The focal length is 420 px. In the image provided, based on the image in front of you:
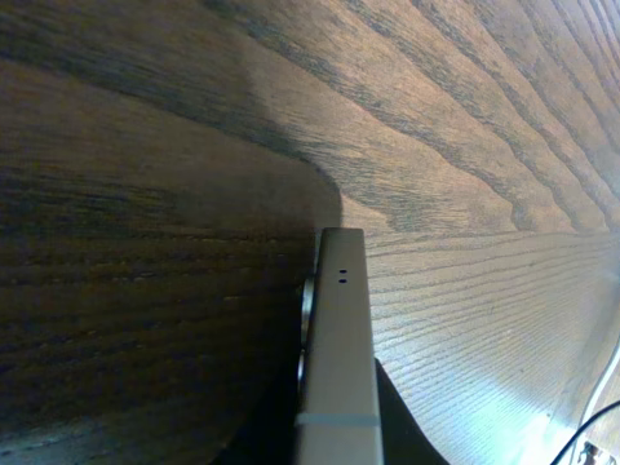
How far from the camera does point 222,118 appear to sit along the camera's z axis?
0.07m

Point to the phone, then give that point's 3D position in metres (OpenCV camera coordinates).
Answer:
(340, 322), at (0.005, 0.013, 0.063)

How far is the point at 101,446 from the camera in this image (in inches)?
2.72

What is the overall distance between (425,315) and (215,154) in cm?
9.4

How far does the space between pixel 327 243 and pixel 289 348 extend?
0.091 ft

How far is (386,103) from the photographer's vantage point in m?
0.09

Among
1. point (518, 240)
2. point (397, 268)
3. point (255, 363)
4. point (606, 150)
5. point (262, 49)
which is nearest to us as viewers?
point (262, 49)

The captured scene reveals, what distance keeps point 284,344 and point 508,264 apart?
0.397 feet

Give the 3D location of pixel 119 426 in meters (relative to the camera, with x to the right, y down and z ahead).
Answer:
(-0.031, 0.032, 0.070)

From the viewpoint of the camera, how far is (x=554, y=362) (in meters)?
0.32

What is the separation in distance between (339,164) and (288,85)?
20 mm

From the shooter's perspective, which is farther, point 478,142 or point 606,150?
point 606,150

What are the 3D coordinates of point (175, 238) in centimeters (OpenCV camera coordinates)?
(-2.1, 0.1, 6.7)

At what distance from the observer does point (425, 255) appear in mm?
121

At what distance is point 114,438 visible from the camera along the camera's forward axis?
7.0 cm

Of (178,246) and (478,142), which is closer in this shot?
(178,246)

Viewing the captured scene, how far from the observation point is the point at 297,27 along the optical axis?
6.9 cm

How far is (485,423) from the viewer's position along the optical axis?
0.751 feet
